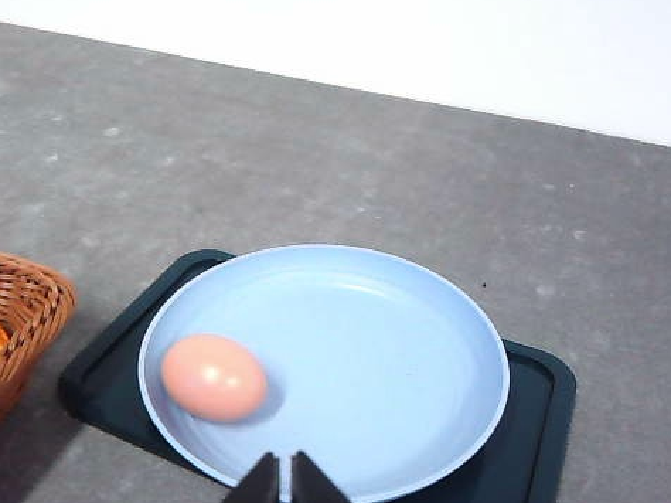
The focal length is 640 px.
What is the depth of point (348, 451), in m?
0.329
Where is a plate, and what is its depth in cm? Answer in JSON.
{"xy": [385, 364], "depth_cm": 37.3}
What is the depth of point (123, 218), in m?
0.502
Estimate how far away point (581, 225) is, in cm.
51.1
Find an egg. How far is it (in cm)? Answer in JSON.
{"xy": [211, 376], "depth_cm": 31.8}
